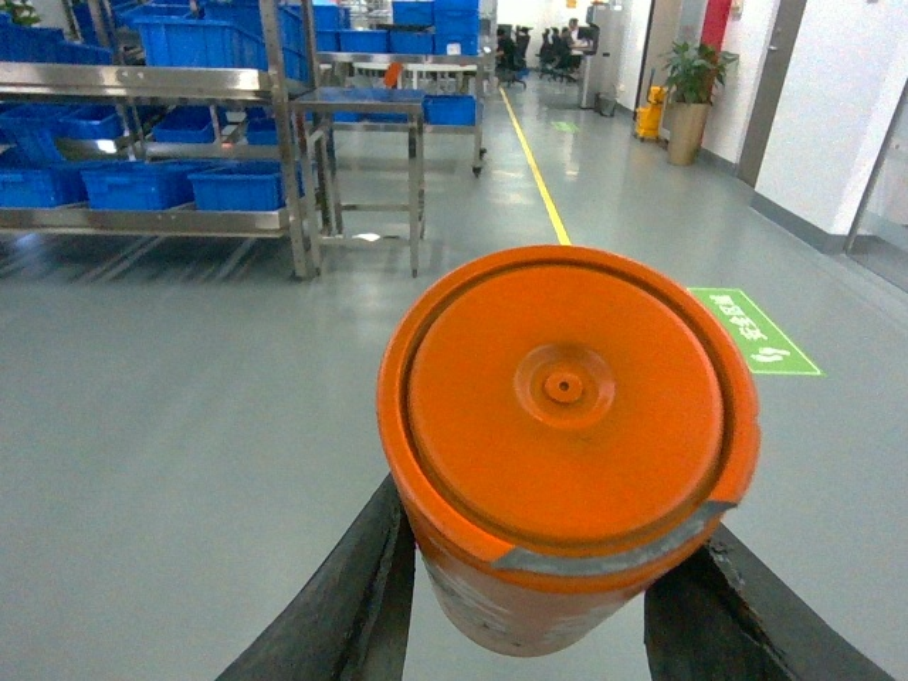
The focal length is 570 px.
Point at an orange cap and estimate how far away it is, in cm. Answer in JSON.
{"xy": [569, 403], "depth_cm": 6.6}
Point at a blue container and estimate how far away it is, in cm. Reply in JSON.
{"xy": [115, 190], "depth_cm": 223.8}
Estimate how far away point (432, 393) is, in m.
0.067
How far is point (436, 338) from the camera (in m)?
0.069
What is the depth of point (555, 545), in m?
0.062
